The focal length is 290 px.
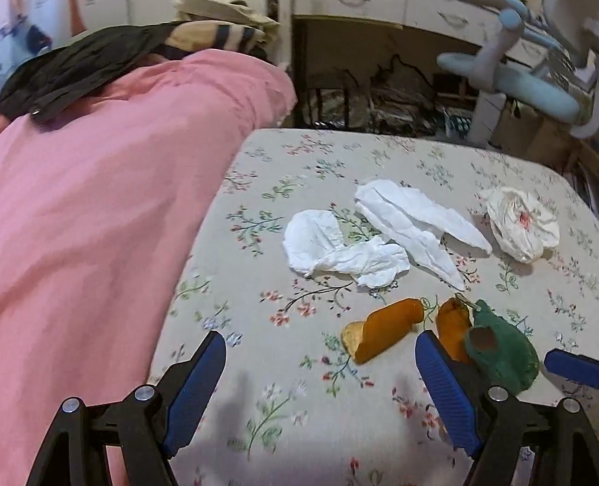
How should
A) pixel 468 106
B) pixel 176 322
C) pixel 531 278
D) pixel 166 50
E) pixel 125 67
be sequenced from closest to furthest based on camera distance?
1. pixel 176 322
2. pixel 531 278
3. pixel 125 67
4. pixel 166 50
5. pixel 468 106

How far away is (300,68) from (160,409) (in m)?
1.309

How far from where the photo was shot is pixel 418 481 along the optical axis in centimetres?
9.6

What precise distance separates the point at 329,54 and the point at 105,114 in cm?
137.4

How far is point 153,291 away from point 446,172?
12.14 inches

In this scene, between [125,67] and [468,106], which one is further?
[468,106]

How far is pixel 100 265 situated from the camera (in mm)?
153

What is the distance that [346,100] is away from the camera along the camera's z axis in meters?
1.225

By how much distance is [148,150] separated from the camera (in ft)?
0.781

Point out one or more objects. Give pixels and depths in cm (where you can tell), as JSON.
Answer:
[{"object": "floral sheet", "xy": [302, 422], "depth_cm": 12.3}, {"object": "orange sock", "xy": [386, 336], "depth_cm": 14.5}, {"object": "pink duvet", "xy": [65, 235]}]

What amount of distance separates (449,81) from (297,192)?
1.602m

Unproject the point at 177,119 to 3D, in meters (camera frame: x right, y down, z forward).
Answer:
(-0.144, -0.145, 0.292)

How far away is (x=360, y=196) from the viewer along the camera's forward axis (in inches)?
9.55

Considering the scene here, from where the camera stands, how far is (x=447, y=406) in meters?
0.067

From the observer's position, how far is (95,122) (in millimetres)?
289

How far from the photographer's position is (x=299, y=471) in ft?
0.341

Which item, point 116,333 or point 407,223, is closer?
point 116,333

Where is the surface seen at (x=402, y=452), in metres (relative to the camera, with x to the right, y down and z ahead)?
(0.050, 0.105, 0.108)
